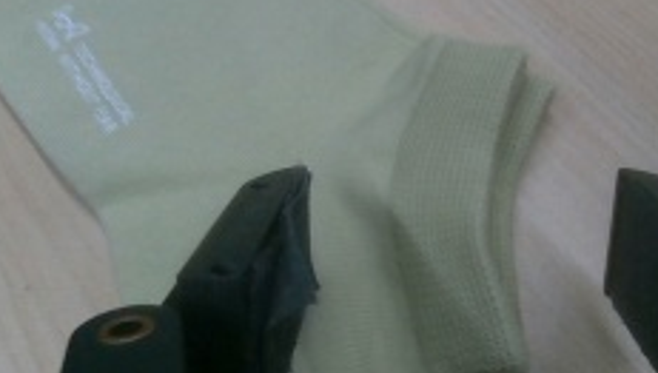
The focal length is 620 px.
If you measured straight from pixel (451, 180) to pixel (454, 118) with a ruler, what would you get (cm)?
1.5
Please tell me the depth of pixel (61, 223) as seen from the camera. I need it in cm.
14.2
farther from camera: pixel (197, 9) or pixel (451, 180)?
pixel (197, 9)
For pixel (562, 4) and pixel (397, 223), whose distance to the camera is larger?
pixel (562, 4)
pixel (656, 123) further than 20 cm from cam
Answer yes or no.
no
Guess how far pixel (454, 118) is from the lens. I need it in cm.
12.9
